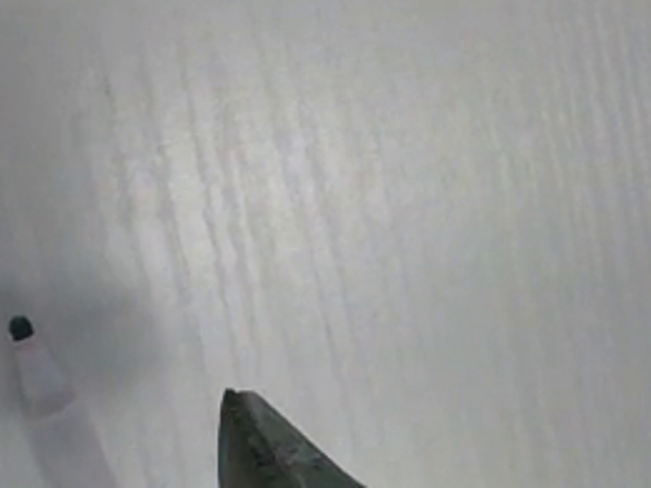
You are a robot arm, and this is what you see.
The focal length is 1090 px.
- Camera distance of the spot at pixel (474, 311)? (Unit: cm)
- I'd estimate 19.2 centimeters.
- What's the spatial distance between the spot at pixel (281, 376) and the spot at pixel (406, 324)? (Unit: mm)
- Somewhere around 23 millimeters.
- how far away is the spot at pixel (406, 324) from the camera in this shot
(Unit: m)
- 0.188 meters from the camera.
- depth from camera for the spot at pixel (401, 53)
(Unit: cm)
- About 17.9 centimeters.
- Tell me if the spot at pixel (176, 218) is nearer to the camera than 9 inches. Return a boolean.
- True
